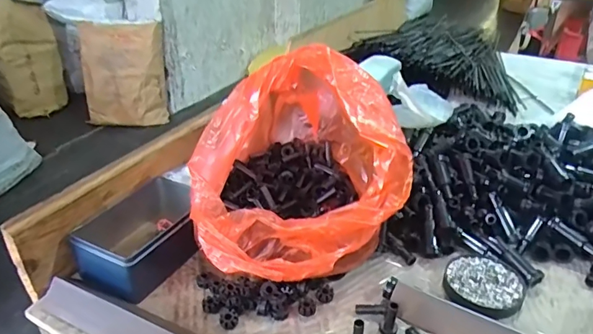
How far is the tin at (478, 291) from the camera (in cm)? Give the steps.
Endpoints: (445, 269), (523, 301)
Physical size ≈ 9.5 cm
Size in pixels = √((523 - 445)² + (301 - 269)²) = 84 px
Focal length ≈ 460 px
Depth = focal length · physical size / size in pixels = 460 · 9.5 / 84 = 52.0 cm
